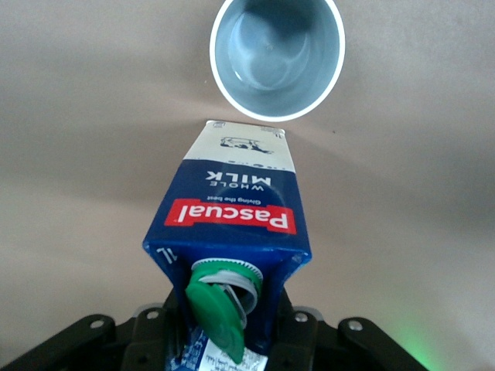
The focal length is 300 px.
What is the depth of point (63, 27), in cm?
25.8
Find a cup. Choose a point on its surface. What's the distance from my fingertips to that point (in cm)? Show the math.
Where the fingertips would meet: at (231, 302), depth ≈ 16.4 cm
Cup: at (277, 50), depth ≈ 26.0 cm
Ahead = object depth − fingertip depth = 26.0 − 16.4 = 9.6 cm
Right of the fingertips ≈ 3.4 cm
Down from the fingertips ≈ -18.3 cm
Total distance = √(ahead² + right² + down²) = √(9.6² + 3.4² + (-18.3)²) = 20.9 cm
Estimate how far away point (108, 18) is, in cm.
25.5
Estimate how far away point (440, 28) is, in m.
0.254
